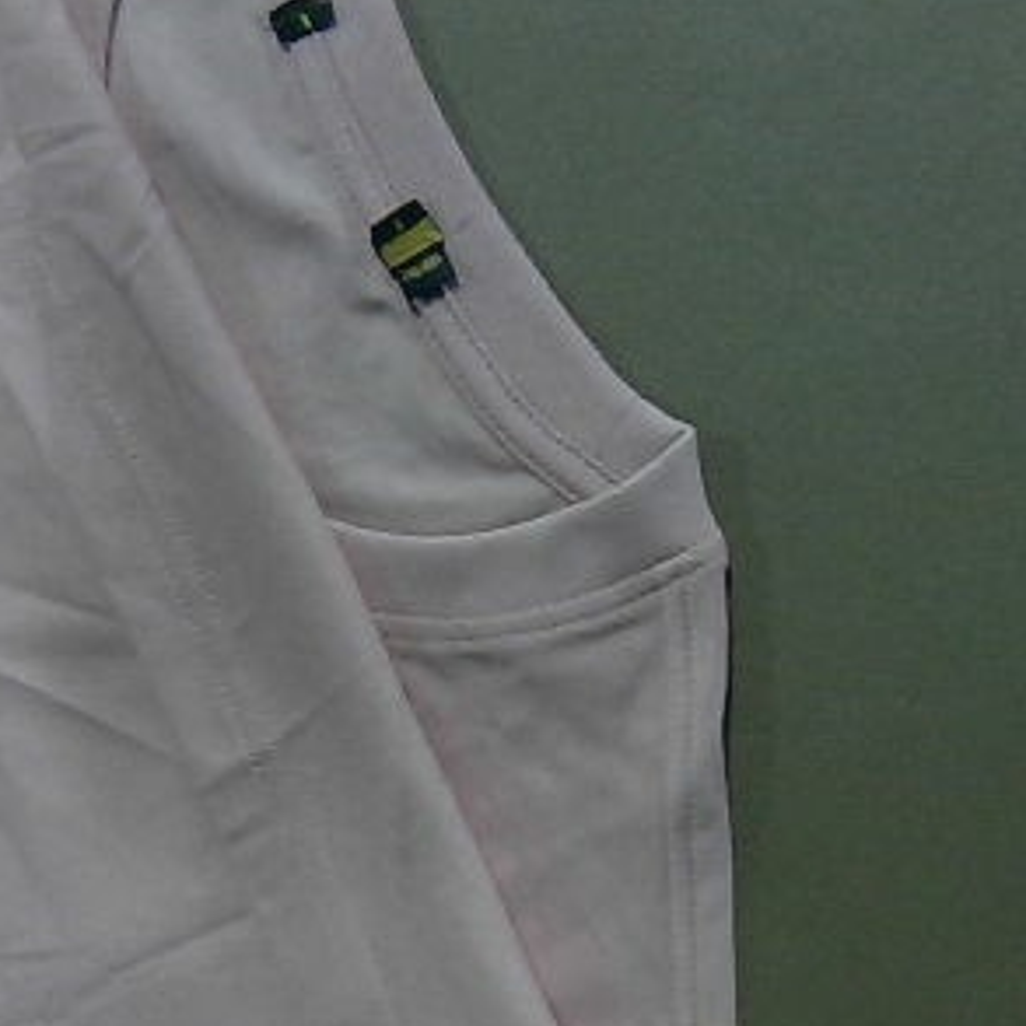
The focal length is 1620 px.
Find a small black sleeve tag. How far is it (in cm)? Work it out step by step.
Pixel: (411, 239)
Edge pixels: (391, 216), (442, 292)
Size in pixels = √((442 - 391)² + (292 - 216)²) = 92 px
Physical size ≈ 1.8 cm
Distance = focal length · physical size / size in pixels = 1620 · 1.8 / 92 = 31.7 cm
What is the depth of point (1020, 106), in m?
0.282
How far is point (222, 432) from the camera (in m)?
0.327
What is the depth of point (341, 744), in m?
0.324
